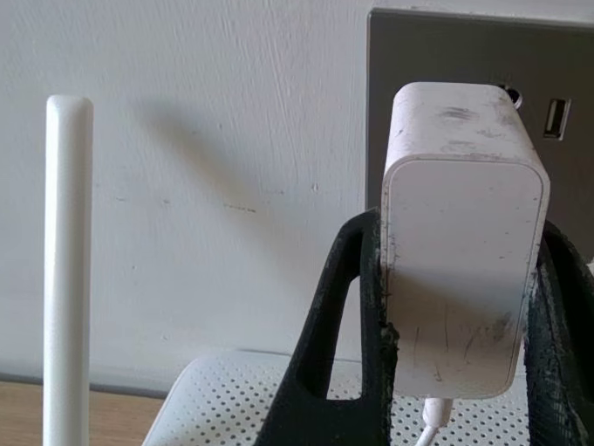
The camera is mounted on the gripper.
The image puts the point at (473, 17) at a depth of 158 millimeters.
The estimated depth of the adapter located at (463, 239) from the camera is 101 millimeters.
The camera depth at the point at (413, 38) is 163 millimeters.
In camera coordinates, the point at (14, 48) has a depth of 206 millimeters.
For the point at (169, 88) versus the point at (96, 289), the deeper object is the point at (96, 289).
Seen from the camera, of the point at (291, 326) and the point at (10, 381) the further one is the point at (10, 381).
